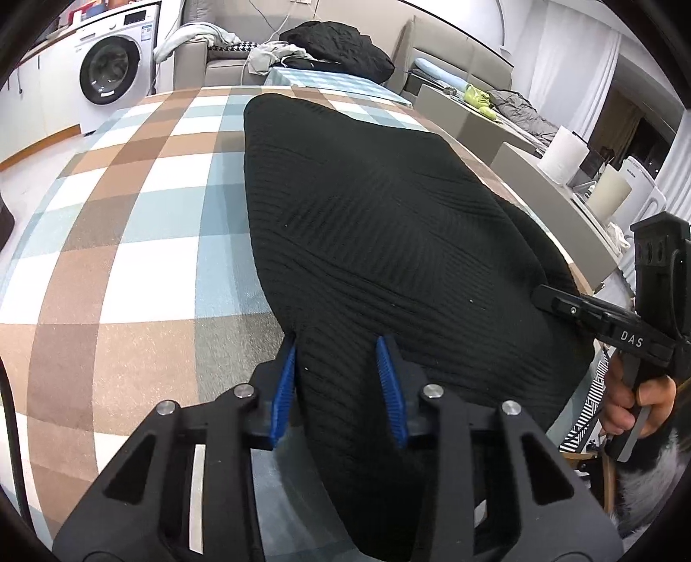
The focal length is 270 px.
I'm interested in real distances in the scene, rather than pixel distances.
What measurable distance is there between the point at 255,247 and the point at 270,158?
0.309ft

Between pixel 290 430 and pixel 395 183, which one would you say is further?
pixel 395 183

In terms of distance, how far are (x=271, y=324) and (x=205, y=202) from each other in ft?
0.455

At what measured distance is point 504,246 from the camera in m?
0.228

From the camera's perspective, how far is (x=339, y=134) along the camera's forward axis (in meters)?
0.276

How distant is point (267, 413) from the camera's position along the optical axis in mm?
73

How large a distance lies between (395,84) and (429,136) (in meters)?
2.807

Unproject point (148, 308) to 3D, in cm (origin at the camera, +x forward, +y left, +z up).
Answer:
(14.5, 12.7, -2.4)

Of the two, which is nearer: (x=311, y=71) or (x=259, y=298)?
(x=259, y=298)

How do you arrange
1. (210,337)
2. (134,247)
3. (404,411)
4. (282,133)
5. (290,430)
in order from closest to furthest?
1. (404,411)
2. (290,430)
3. (210,337)
4. (134,247)
5. (282,133)

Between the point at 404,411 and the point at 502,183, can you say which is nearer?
the point at 404,411

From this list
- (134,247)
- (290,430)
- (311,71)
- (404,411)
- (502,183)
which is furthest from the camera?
(311,71)

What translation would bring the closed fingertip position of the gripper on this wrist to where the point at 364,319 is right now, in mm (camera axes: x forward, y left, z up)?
(17, -15, 8)

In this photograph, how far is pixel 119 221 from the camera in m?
0.181

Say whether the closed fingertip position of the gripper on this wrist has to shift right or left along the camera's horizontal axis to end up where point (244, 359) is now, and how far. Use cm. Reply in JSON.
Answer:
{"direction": "left", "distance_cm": 5.5}

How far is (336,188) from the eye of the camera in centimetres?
19.9

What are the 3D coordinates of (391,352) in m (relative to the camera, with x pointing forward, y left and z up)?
(0.109, -0.023, -0.034)

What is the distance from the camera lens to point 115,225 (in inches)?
6.94

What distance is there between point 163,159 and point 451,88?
4.517 ft

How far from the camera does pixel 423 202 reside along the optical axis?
240 millimetres

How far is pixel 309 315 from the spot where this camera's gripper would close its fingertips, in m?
0.020

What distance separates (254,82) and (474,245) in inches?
71.87

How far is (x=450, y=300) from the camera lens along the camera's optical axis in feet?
0.557

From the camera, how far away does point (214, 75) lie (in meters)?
1.255

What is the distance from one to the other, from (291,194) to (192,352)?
12.7 centimetres

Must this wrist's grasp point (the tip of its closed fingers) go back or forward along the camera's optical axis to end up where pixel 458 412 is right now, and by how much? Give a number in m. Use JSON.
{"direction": "back", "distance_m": 0.064}

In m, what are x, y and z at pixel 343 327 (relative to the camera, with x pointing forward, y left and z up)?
(0.140, -0.003, -0.029)
